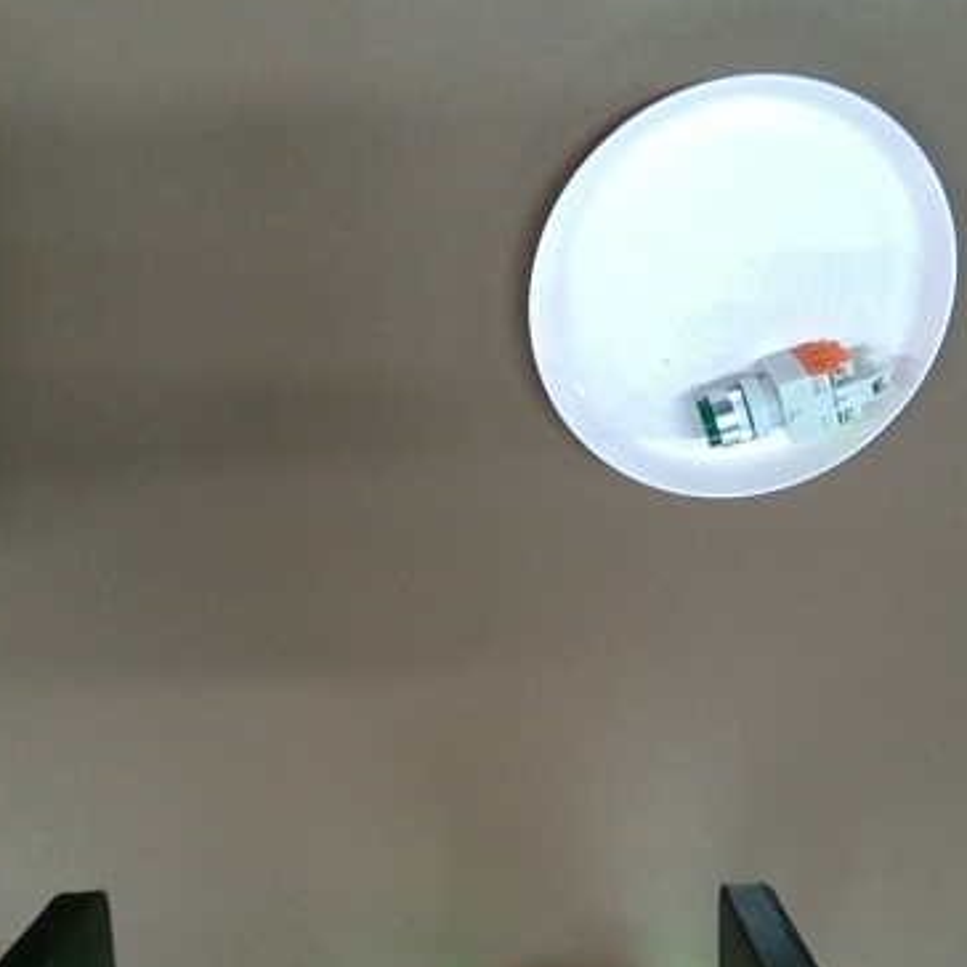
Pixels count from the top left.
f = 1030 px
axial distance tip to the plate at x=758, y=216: 29.7 cm
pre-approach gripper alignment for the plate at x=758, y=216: 13.2 cm to the right, then 16.2 cm up
